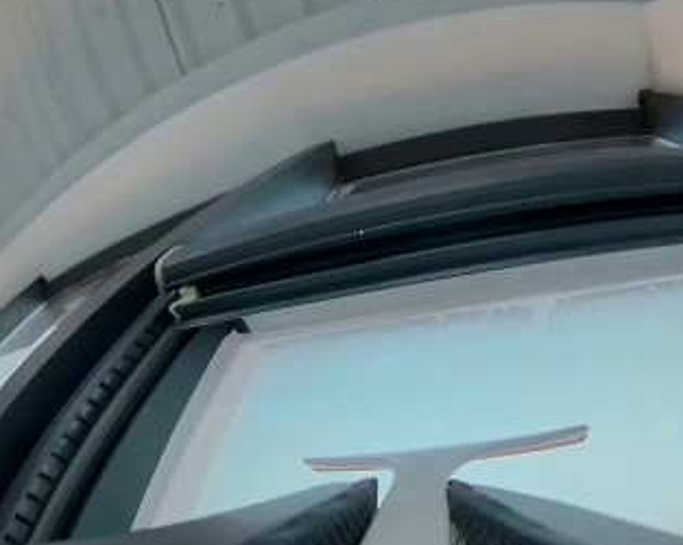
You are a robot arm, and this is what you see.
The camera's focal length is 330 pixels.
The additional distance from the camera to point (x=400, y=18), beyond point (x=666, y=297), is 63.8 centimetres.
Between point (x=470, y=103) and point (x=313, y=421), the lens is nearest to point (x=313, y=421).
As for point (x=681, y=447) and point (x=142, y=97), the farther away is point (x=142, y=97).
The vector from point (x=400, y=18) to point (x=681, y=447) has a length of 109.0 centimetres.
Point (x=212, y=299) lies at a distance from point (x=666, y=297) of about 37.6 centimetres.
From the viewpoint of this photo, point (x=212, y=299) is 26.9 centimetres away.
